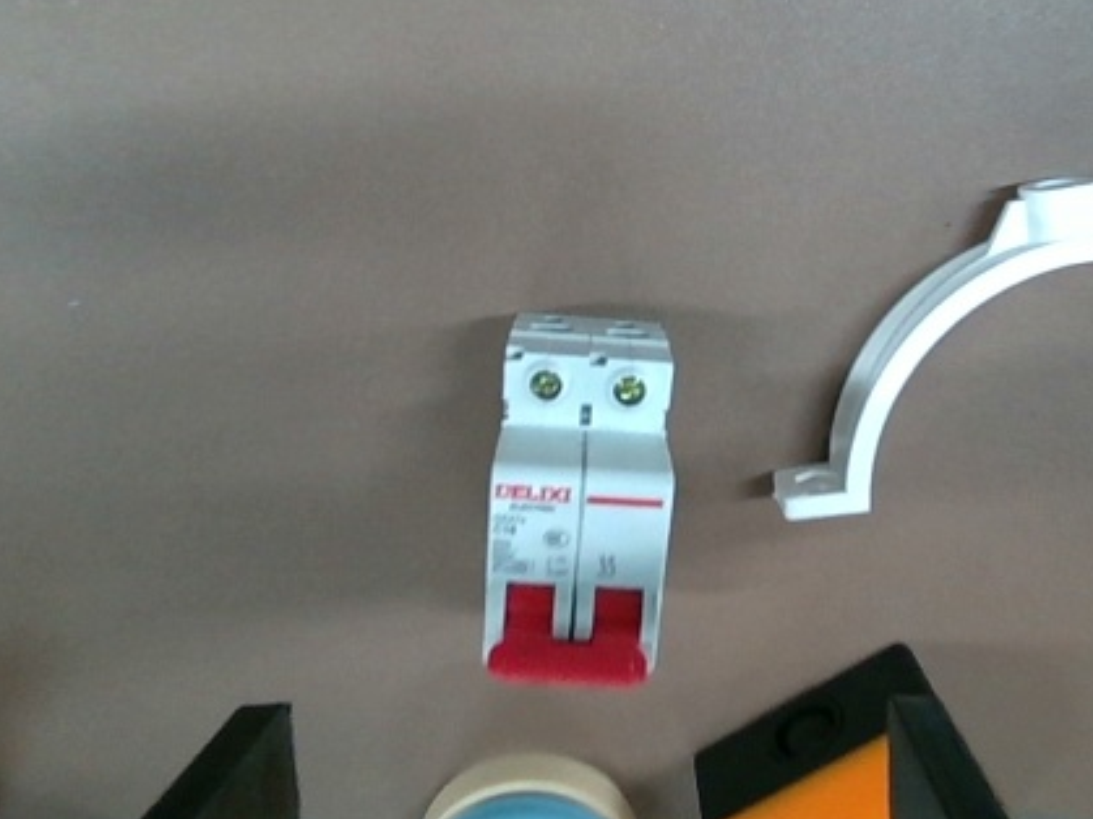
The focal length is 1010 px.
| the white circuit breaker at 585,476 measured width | 35 mm. |
